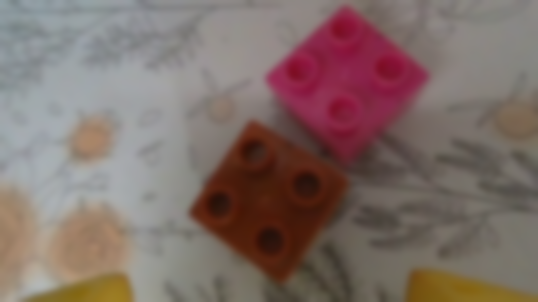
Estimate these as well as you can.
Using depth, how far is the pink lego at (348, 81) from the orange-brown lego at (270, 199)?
3.7 cm
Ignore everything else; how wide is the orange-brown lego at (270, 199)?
3.1 cm
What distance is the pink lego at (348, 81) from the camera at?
10.2 cm
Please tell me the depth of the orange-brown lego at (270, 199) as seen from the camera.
9.8 cm
